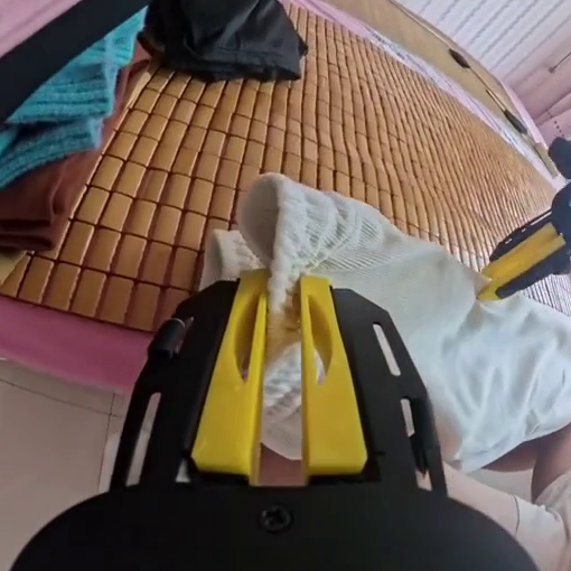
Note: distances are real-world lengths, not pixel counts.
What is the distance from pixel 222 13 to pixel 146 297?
1.277 feet

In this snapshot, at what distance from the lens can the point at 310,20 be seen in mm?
684

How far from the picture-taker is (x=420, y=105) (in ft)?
2.403

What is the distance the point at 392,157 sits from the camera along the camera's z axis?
0.549m

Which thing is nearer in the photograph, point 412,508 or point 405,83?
point 412,508

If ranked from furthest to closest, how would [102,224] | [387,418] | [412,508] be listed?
[102,224] → [387,418] → [412,508]

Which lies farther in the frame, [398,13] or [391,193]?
[398,13]

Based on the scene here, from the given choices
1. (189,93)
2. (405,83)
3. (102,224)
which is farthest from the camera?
(405,83)

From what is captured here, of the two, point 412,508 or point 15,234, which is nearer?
point 412,508

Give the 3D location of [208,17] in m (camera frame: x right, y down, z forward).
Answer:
(-0.105, -0.357, 0.319)

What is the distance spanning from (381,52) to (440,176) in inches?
20.74

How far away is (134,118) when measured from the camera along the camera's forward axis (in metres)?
0.344

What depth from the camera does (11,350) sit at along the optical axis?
232 mm

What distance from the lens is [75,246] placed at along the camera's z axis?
0.883 feet

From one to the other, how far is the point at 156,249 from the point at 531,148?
5.888 ft

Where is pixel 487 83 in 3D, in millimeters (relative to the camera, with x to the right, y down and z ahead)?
(1157, -1137, 1336)

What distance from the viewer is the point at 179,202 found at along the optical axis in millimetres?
331

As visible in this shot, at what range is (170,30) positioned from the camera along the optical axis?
1.052 feet

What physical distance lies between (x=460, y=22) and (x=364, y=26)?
4.450 ft

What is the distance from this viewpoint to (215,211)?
34.6 cm

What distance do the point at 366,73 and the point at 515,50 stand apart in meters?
2.026

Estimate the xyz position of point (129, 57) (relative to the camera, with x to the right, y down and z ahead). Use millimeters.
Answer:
(-162, -232, 247)

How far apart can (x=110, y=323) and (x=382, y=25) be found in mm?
1393
